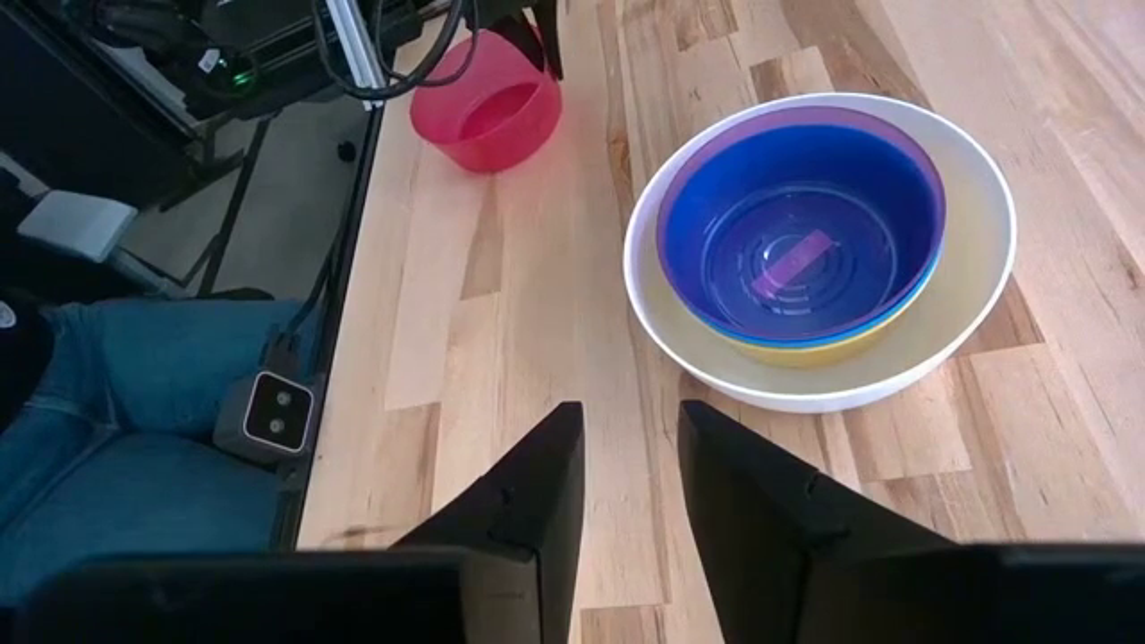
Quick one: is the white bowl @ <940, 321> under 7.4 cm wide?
no
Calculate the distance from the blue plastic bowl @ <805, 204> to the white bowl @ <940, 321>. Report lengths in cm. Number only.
9.5
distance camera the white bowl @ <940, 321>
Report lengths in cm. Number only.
21.6
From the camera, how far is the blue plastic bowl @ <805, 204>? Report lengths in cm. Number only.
28.8
